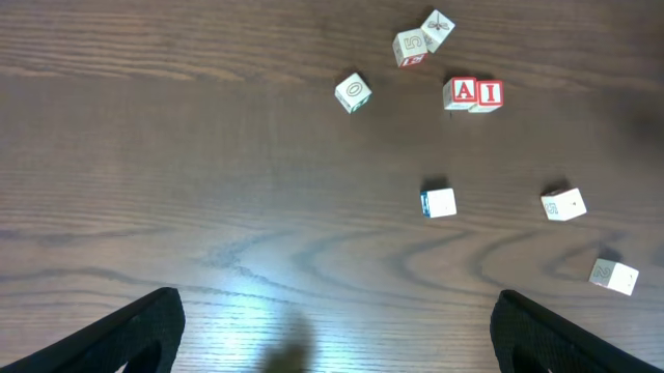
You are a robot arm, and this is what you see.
To line up with the cube seen at (x=409, y=46), the gripper must shift right.
You point straight at the block seen at (x=351, y=91) after moving 1.9 cm right and 0.1 cm up.
According to the wrist camera, the cube seen at (x=409, y=46) sits relative to the claw's center line at 4.8 cm up.
